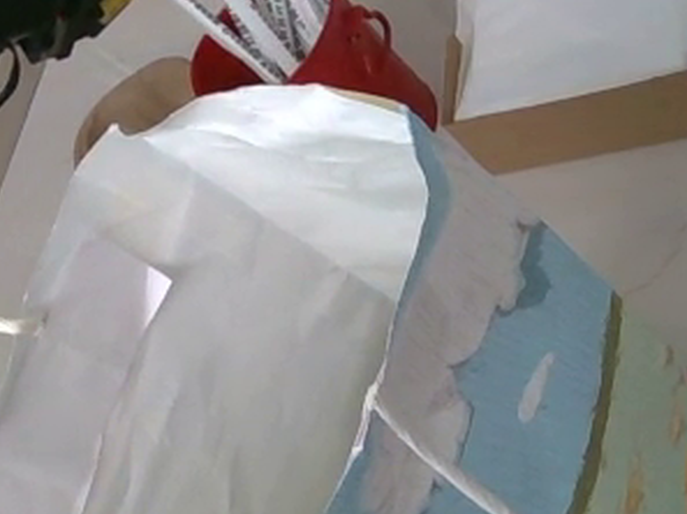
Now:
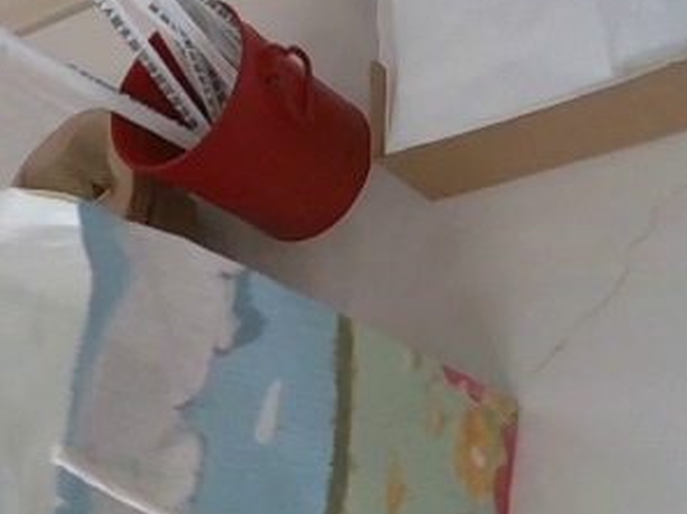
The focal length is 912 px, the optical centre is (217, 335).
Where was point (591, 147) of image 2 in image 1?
[652, 133]
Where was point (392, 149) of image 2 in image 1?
[460, 116]
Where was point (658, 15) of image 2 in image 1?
out of view
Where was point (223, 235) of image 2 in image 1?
hidden
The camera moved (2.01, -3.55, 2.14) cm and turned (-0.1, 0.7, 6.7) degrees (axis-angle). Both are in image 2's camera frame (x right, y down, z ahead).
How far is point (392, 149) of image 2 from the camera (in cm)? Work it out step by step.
Match in image 1: (460, 116)
Lens distortion: small
Without the rotation = (460, 116) rotated by (0.1, -0.7, -6.7) degrees = (421, 89)
Parallax in y = 89 - 149 = -60 px
Pixels from centre = 89 - 335 = -246 px
Depth = (focal length × move down - pixels from centre × move ahead) / parallax = (912 × (-3.55) - (-246) × 2.14) / (-60) = (-3237.6 - (-526.44)) / (-60) = -2711.16 / (-60) = 45.2 cm
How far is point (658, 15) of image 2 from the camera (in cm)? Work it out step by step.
Match in image 1: out of view, so can't triangulate
Estimated depth ≈ 37.3 cm
